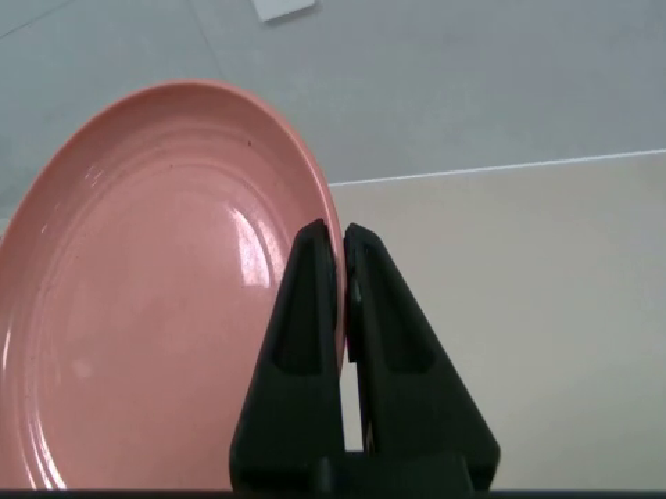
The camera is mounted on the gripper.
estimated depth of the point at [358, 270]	0.10 m
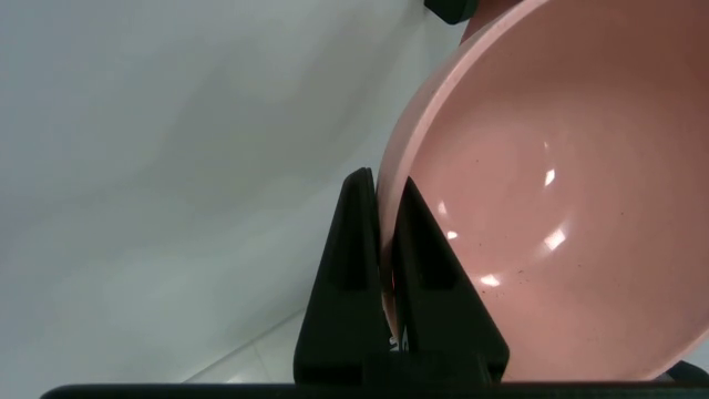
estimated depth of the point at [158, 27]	0.12 m
